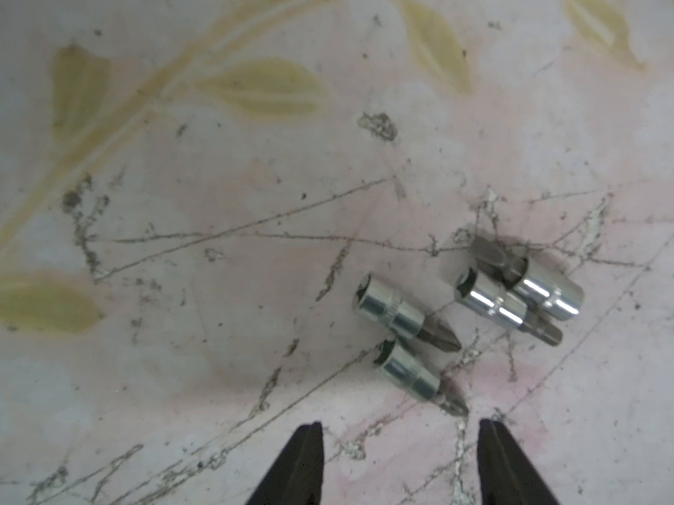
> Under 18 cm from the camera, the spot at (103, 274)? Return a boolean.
True
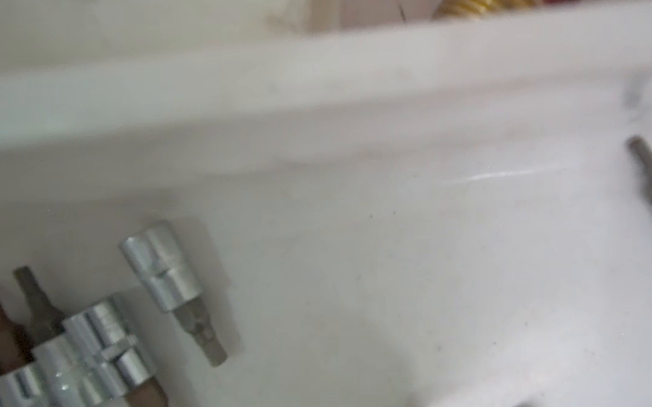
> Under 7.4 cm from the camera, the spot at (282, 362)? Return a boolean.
False
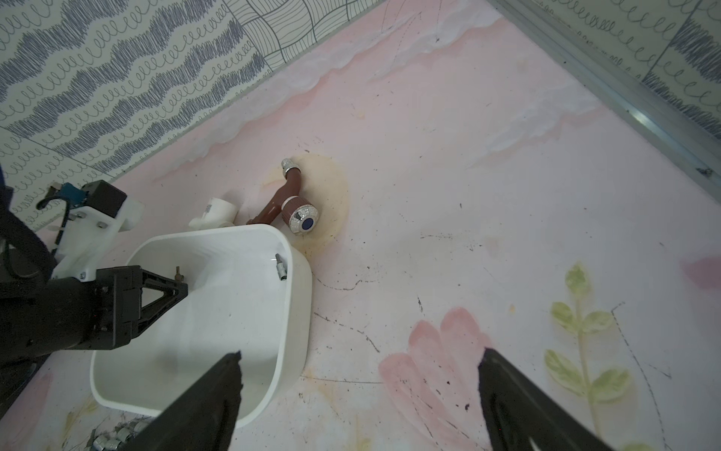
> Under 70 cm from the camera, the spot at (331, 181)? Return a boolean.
True
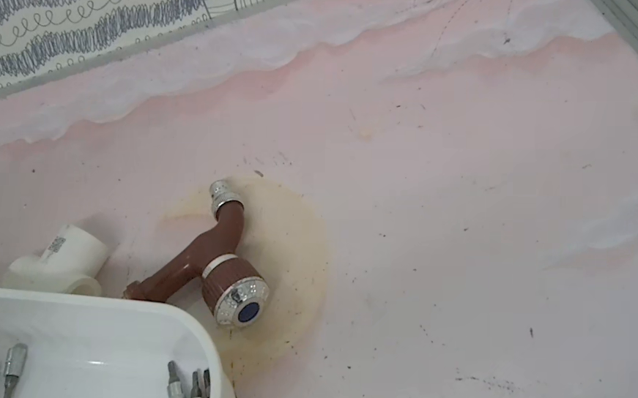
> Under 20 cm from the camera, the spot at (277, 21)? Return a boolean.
False
